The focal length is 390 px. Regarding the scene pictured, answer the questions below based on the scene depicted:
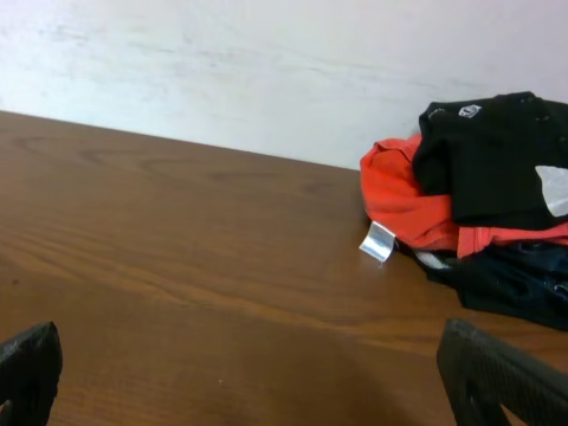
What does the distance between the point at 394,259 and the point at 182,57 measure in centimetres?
41.2

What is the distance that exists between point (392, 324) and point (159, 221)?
265 millimetres

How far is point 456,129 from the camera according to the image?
41.2 cm

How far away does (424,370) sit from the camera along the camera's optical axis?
313 millimetres

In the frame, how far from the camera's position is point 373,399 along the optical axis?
284 millimetres

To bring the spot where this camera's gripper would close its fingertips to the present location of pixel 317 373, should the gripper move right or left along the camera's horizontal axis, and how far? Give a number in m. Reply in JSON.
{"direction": "right", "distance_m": 0.035}

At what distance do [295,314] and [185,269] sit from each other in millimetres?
114

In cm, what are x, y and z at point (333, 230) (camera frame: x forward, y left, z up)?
(46.8, -5.7, -2.1)

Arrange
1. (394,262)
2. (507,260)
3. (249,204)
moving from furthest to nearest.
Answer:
(249,204), (394,262), (507,260)

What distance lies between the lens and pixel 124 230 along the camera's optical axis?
1.325 ft

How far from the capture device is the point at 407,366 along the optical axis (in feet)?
1.032

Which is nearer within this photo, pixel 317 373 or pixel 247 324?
pixel 317 373

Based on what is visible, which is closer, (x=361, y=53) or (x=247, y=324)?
(x=247, y=324)

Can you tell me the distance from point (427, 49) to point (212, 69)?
0.984 ft

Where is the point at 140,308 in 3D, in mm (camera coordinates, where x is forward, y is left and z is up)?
(317, 123, -81)

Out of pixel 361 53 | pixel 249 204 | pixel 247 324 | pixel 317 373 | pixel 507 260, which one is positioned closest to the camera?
pixel 317 373

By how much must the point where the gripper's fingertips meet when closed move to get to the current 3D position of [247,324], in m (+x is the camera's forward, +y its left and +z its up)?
(0.228, 0.021, -0.060)

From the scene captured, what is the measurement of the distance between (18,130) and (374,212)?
0.561 m

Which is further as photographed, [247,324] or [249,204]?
[249,204]

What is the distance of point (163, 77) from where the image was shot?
0.577 m

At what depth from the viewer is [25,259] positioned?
34.0 centimetres

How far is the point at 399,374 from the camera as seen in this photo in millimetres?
307

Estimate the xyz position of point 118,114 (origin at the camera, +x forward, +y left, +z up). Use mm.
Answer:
(615, 276, 165)

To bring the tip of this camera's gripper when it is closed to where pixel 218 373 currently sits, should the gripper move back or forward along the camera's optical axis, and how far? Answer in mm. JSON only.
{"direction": "forward", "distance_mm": 184}

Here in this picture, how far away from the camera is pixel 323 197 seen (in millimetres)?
535

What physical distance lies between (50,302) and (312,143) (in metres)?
0.430

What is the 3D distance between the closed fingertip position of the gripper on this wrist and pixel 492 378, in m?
0.052
